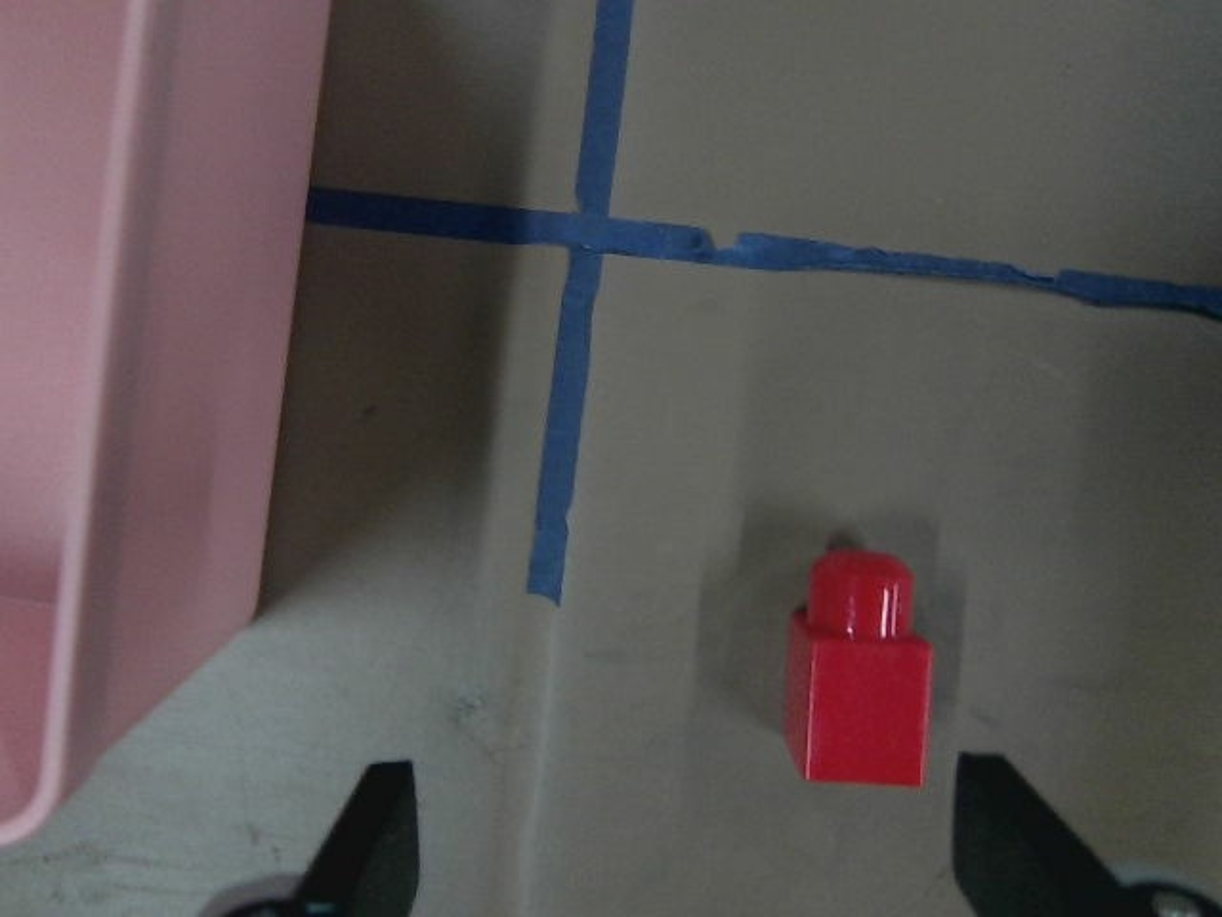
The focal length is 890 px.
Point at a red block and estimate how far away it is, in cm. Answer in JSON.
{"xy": [860, 673], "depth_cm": 22.3}
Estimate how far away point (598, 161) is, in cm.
24.8
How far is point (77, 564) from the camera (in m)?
0.151
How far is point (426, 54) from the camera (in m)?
0.247
